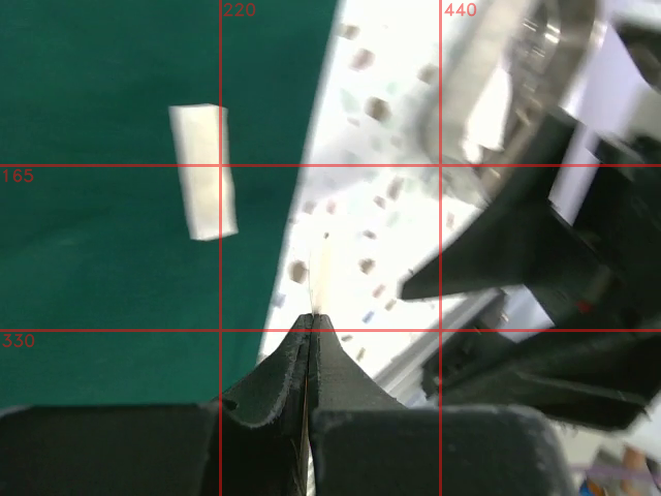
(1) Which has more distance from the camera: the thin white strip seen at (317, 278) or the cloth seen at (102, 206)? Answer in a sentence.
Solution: As for the cloth seen at (102, 206) and the thin white strip seen at (317, 278), the farther away is the thin white strip.
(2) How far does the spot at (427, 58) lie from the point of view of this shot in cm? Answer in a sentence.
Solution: The estimated depth of the spot at (427, 58) from the camera is 30.7 centimetres.
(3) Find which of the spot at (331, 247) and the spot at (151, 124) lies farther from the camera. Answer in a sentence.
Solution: Out of the spot at (331, 247) and the spot at (151, 124), the one further from the camera is the spot at (331, 247).
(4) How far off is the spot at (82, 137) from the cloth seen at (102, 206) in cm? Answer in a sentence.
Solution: The vector from the cloth seen at (102, 206) to the spot at (82, 137) has a length of 3.1 centimetres.
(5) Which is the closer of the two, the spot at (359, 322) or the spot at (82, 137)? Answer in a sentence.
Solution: Between the spot at (359, 322) and the spot at (82, 137), the one closer to the camera is the spot at (82, 137).
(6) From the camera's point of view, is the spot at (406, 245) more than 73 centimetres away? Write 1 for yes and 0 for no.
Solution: 0
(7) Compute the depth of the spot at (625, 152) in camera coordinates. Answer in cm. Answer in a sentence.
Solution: From the viewpoint of this photo, the spot at (625, 152) is 16.9 centimetres away.
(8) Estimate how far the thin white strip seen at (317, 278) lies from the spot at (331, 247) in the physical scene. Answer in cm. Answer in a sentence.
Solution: Measured point to point, the spot at (331, 247) and the thin white strip seen at (317, 278) are 2.5 centimetres apart.
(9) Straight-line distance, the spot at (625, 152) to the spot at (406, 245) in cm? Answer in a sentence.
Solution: From the spot at (625, 152) to the spot at (406, 245) it is 22.1 centimetres.
